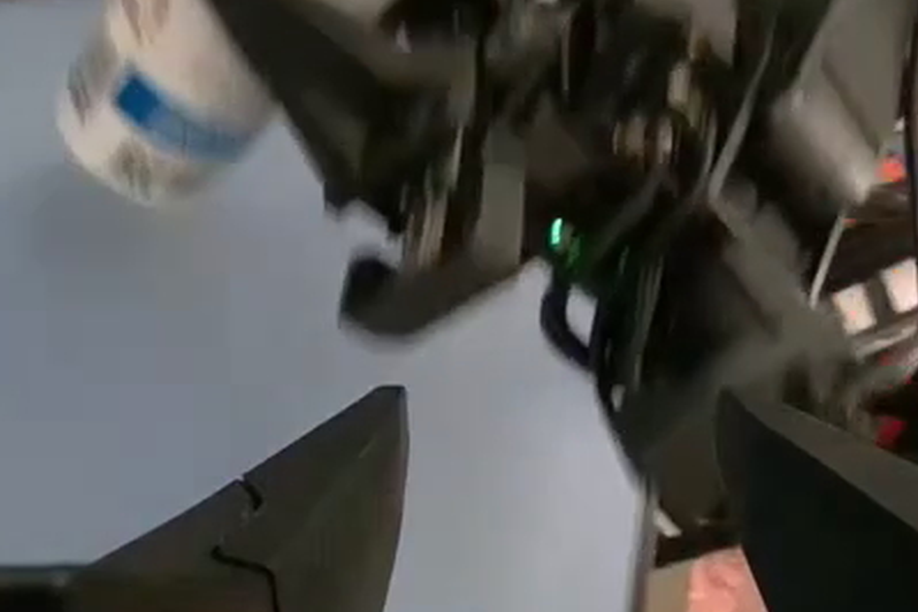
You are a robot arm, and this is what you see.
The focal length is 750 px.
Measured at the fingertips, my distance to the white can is 6.7 inches.
